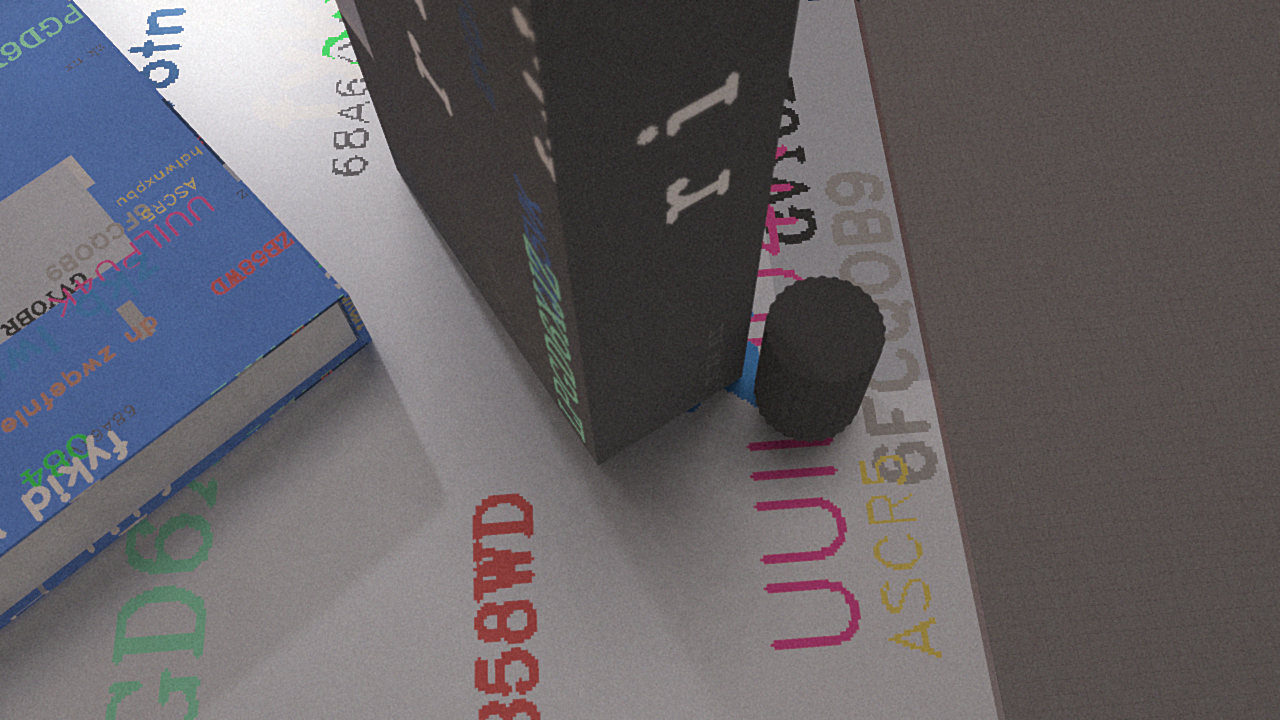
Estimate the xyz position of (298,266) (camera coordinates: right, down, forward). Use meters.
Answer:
(-0.070, -0.019, 0.235)

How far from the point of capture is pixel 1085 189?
118.1 cm

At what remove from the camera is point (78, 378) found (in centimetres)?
22.6

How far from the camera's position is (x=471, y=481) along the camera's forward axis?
239mm

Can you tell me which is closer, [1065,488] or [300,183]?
[300,183]

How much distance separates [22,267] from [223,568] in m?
0.075

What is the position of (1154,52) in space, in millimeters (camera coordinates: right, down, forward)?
(563, -336, 1254)

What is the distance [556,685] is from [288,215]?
126 mm

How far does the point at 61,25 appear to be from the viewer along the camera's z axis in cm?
26.4

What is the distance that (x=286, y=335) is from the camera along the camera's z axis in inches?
9.01

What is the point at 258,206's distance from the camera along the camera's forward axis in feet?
0.793

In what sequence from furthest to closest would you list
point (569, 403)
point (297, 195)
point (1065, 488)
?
point (1065, 488), point (297, 195), point (569, 403)

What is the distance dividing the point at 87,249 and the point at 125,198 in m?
0.014

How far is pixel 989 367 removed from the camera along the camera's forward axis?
3.602 feet

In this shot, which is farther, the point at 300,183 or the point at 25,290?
the point at 300,183

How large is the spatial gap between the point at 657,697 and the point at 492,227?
0.095 metres

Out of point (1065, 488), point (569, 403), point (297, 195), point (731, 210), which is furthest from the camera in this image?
point (1065, 488)

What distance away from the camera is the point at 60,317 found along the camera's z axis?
231mm

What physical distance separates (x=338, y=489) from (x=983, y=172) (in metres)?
1.065

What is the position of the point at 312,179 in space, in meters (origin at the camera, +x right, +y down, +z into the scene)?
(-0.078, -0.043, 0.272)

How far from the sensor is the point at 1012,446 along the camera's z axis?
1.064 m
